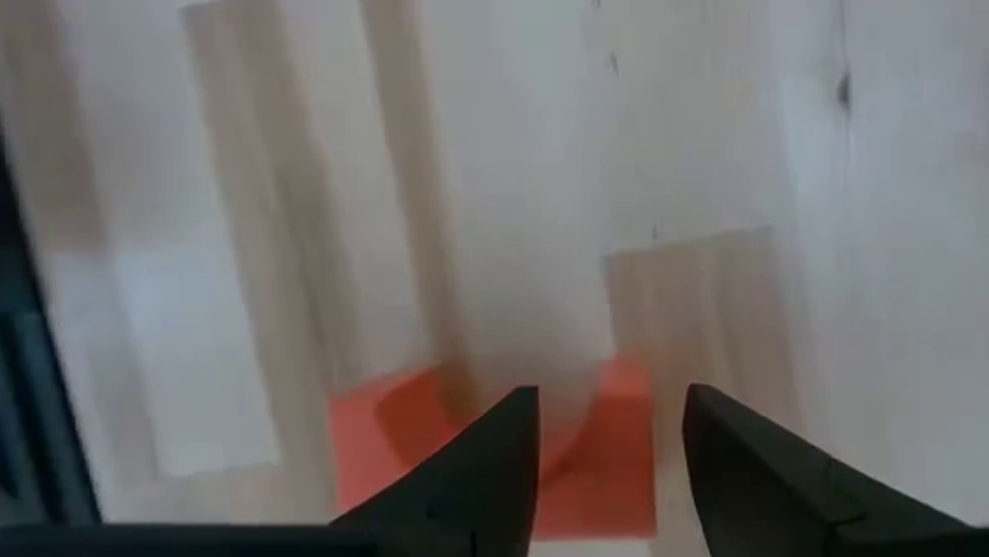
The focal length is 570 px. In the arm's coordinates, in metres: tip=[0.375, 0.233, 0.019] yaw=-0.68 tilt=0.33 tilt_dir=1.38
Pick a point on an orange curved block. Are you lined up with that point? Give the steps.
Orange curved block: pixel (598, 455)
Spot straight below the gripper: (618, 407)
Offset right in the image ~ -0.003 m
Offset up in the image ~ -0.009 m
Image right, in the arm's axes = (cos(yaw), sin(yaw)) = (cos(-0.68), sin(-0.68)) = (0.778, -0.629)
Image up, in the arm's axes = (-sin(yaw), cos(yaw)) = (0.629, 0.778)
Move = offset right * image right + offset up * image up = -0.003 * (0.778, -0.629) + (-0.009) * (0.629, 0.778) = (-0.008, -0.005) m
Target = tip + move = (0.375, 0.233) + (-0.008, -0.005) = (0.367, 0.228) m
Length of the move = sqrt((-0.008)**2 + (-0.005)**2) = 0.009 m
Lined up (within 0.02 m)? 0.009 < 0.02, so yes
